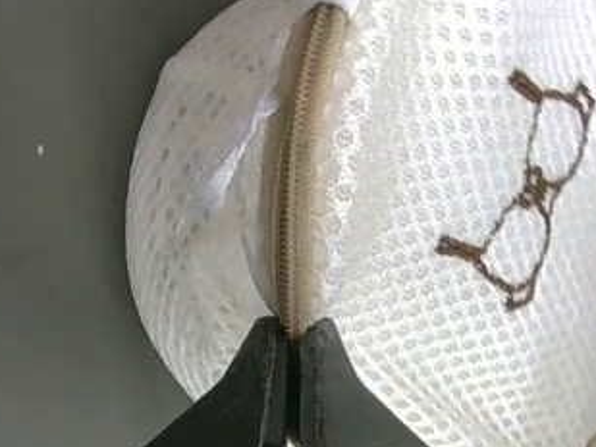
Question: Is it the spot at pixel column 280, row 338 or the spot at pixel column 562, row 60 that's closer to the camera?
Options: the spot at pixel column 562, row 60 | the spot at pixel column 280, row 338
Answer: the spot at pixel column 280, row 338

Question: Camera-to-spot at pixel column 6, row 399 range?
Options: 0.152 m | 0.108 m | 0.303 m | 0.214 m
Answer: 0.214 m

Question: Is the spot at pixel column 313, row 189 nearer the camera than the spot at pixel column 438, row 78 is?
Options: Yes | No
Answer: Yes

Question: Compute the depth of the spot at pixel column 164, row 10 in camera coordinates.
Options: 0.241 m | 0.053 m | 0.512 m | 0.113 m
Answer: 0.241 m

Question: How far into the scene is the spot at pixel column 14, row 199, counting from the camera?
Options: 0.427 m | 0.217 m | 1.656 m | 0.841 m
Answer: 0.217 m

